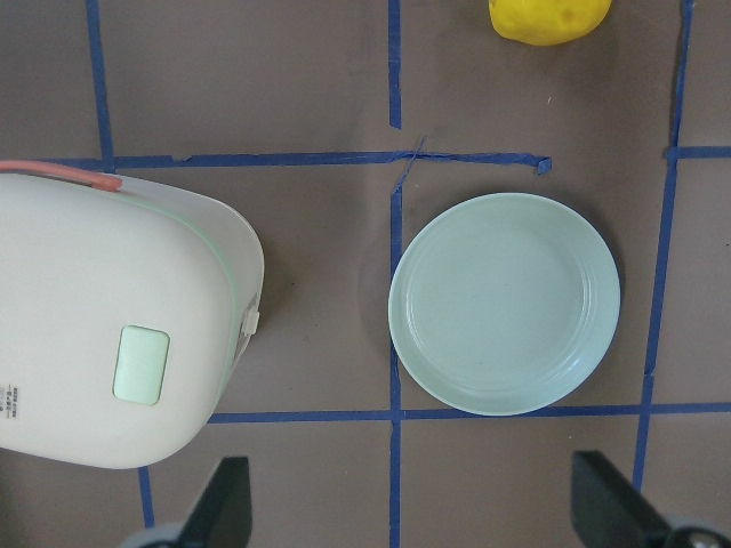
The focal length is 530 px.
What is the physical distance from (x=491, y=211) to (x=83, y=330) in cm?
31.8

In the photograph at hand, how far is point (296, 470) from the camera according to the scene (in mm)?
519

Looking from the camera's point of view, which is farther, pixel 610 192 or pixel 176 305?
pixel 610 192

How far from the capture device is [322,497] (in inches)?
20.69

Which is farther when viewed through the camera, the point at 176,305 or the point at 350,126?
the point at 350,126

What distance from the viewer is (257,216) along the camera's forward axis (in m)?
0.463

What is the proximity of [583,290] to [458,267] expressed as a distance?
11.5 centimetres

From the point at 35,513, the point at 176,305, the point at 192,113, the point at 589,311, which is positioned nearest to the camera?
the point at 176,305

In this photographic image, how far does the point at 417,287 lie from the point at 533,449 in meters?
0.206

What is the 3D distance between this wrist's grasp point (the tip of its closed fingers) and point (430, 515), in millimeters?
419

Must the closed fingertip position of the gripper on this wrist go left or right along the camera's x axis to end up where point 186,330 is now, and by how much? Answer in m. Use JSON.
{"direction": "left", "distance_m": 0.115}

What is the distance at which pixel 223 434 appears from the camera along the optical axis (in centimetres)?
50.9

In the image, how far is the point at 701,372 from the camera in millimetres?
501

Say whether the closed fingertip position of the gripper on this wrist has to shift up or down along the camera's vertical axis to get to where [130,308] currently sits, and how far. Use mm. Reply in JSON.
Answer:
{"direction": "up", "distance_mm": 39}

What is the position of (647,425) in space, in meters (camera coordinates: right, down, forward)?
(0.268, 0.151, 0.513)

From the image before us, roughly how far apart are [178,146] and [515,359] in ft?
1.160

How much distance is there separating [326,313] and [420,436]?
0.154 metres

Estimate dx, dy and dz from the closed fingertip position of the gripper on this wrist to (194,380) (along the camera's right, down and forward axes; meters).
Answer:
(-0.113, 0.004, 0.145)

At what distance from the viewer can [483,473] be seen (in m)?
0.522

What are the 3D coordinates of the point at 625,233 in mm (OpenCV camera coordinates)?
(226, -33, 472)

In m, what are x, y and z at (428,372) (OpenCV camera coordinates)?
(0.052, 0.094, 0.483)

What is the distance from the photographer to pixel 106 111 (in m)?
0.442

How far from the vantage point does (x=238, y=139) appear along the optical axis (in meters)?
0.449

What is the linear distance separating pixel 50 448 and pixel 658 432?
1.688ft

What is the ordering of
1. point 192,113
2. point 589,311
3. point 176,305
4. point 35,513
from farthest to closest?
1. point 35,513
2. point 589,311
3. point 192,113
4. point 176,305

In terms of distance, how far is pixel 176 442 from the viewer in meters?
0.315
